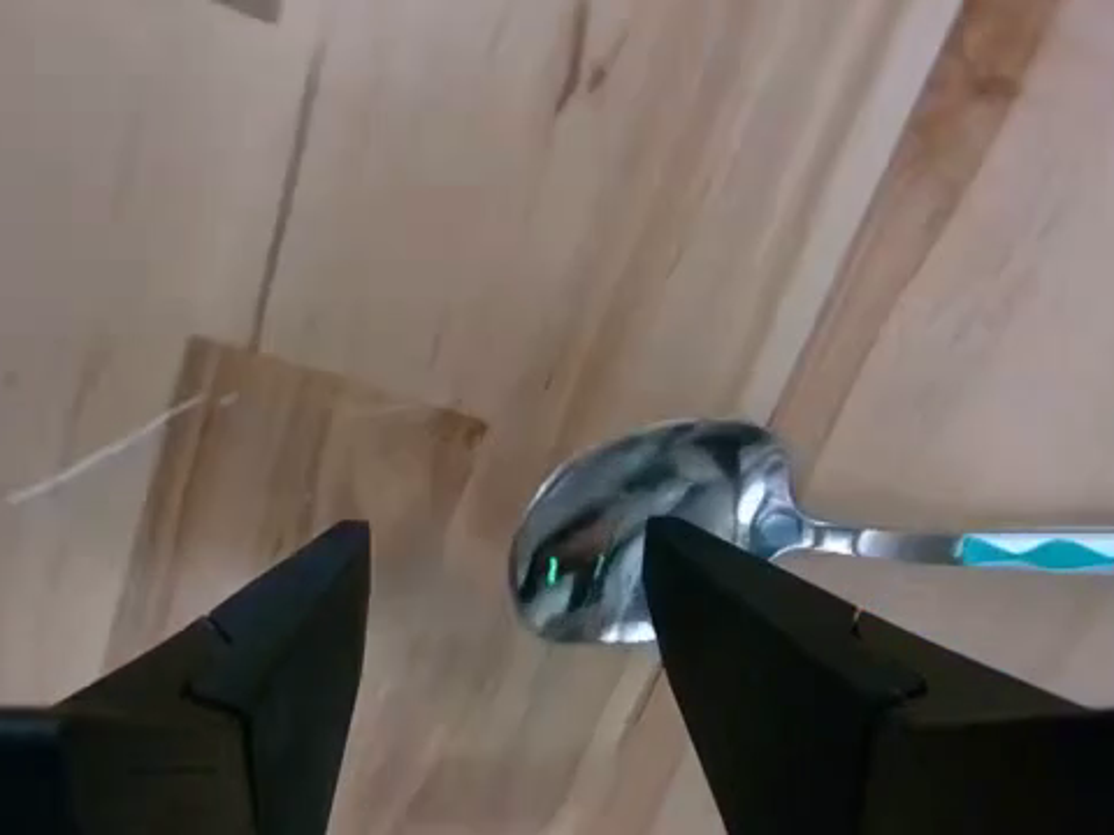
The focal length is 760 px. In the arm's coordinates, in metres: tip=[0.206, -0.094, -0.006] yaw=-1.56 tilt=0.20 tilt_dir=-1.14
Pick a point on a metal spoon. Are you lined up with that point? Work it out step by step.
Metal spoon: at (644, 557)
Where the gripper would land: (504, 535)
Error right in the image ≈ 0.019 m
Error up in the image ≈ -0.001 m
Image right, in the arm's axes = (cos(yaw), sin(yaw)) = (cos(-1.56), sin(-1.56)) = (0.011, -1.000)
Image up, in the arm's axes = (-sin(yaw), cos(yaw)) = (1.000, 0.011)
Move = error right × image right + error up × image up = 0.019 × (0.011, -1.000) + (-0.001) × (1.000, 0.011) = (-0.001, -0.019) m
Target = tip + move = (0.206, -0.094) + (-0.001, -0.019) = (0.205, -0.113) m
Distance to move = √((-0.001)² + (-0.019)²) = 0.019 m
Lined up (within 0.02 m)? 0.019 < 0.02, so yes
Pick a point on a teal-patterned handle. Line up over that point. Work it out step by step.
Teal-patterned handle: at (1071, 553)
Where the gripper would land: (504, 535)
Error right in the image ≈ 0.104 m
Error up in the image ≈ -0.010 m
Image right, in the arm's axes = (cos(yaw), sin(yaw)) = (cos(-1.56), sin(-1.56)) = (0.011, -1.000)
Image up, in the arm's axes = (-sin(yaw), cos(yaw)) = (1.000, 0.011)
Move = error right × image right + error up × image up = 0.104 × (0.011, -1.000) + (-0.010) × (1.000, 0.011) = (-0.009, -0.104) m
Target = tip + move = (0.206, -0.094) + (-0.009, -0.104) = (0.197, -0.198) m
Distance to move = √((-0.009)² + (-0.104)²) = 0.104 m
Lined up already (within 0.02 m)? 0.104 ≥ 0.02, so no
